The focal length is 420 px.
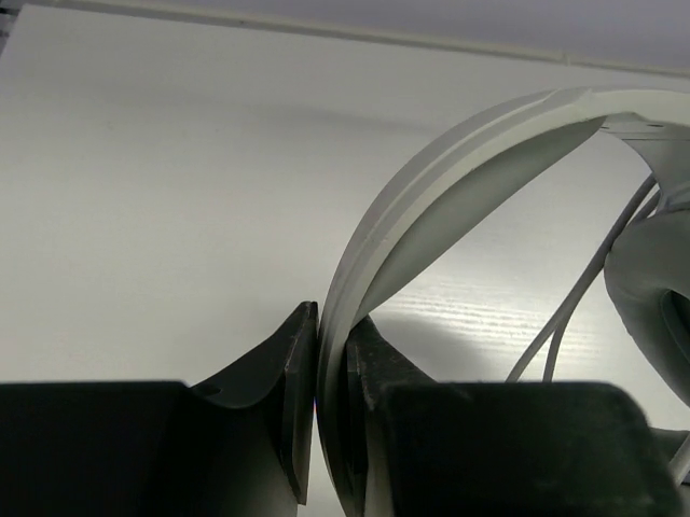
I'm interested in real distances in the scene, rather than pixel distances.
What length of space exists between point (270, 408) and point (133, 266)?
0.34m

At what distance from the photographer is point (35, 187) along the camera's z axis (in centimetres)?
37.6

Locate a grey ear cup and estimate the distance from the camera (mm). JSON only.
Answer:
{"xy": [658, 281], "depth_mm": 144}

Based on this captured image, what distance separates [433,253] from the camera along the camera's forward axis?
0.381 ft

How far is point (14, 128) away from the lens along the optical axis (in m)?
0.39

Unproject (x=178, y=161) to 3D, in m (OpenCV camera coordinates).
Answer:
(-0.156, -0.095, 0.386)

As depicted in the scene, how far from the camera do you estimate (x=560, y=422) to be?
32mm

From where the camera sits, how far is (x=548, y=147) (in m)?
0.11

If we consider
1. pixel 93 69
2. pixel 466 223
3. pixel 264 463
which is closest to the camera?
pixel 264 463

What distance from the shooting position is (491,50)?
43.1 centimetres

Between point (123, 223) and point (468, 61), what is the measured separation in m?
0.37

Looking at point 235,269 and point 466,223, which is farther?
point 235,269

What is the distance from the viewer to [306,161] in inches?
15.28

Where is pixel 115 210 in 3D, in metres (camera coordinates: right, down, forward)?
(-0.206, -0.048, 0.371)

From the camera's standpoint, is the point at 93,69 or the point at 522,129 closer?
the point at 522,129

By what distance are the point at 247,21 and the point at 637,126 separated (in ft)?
1.41

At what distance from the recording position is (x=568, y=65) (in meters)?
0.43

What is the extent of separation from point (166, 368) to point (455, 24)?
42.0cm
